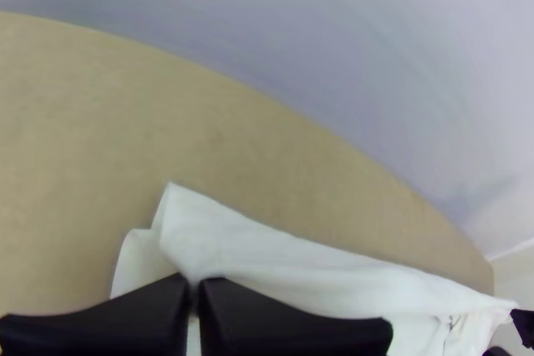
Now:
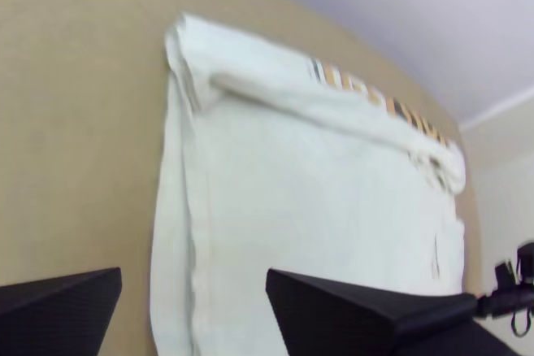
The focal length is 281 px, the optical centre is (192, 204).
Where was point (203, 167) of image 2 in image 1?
out of view
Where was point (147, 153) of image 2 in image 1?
out of view
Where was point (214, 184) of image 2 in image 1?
out of view
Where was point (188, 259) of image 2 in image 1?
out of view
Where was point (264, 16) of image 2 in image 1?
[318, 203]
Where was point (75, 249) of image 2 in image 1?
out of view
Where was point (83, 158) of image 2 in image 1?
out of view
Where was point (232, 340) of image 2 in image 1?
out of view
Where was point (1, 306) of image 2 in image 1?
on the gripper
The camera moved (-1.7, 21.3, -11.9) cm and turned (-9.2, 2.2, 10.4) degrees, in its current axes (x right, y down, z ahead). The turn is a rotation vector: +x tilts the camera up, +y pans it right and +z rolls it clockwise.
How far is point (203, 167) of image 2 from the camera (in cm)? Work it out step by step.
In image 1: out of view, so can't triangulate
Estimated depth ≈ 23.5 cm
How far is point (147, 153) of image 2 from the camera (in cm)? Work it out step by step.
In image 1: out of view, so can't triangulate
Estimated depth ≈ 22.2 cm
